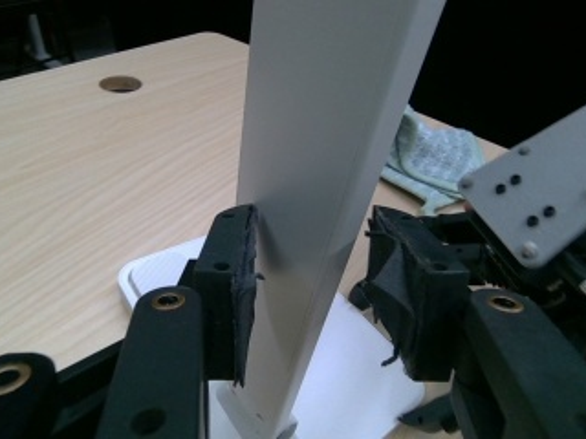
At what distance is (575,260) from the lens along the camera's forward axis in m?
0.178

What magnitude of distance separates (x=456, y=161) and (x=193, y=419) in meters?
0.399

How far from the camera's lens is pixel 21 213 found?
0.966ft

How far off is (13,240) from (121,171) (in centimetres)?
10.7

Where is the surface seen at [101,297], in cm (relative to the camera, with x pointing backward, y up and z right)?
(-25.3, -5.0, -12.4)

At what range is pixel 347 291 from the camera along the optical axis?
0.951 ft

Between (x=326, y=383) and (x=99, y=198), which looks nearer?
(x=326, y=383)

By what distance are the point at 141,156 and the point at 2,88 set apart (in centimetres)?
20.7

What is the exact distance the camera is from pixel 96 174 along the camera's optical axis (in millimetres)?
342

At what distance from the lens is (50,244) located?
0.911ft

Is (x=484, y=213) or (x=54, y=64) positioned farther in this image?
(x=54, y=64)

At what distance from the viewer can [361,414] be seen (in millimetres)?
219

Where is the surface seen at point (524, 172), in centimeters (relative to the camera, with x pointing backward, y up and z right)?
(-18.1, 2.1, 10.4)

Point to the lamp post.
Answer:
(323, 183)

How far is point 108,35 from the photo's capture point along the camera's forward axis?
7.254ft

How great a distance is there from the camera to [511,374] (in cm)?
5.6

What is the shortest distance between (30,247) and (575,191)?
321mm

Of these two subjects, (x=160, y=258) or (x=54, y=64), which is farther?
(x=54, y=64)
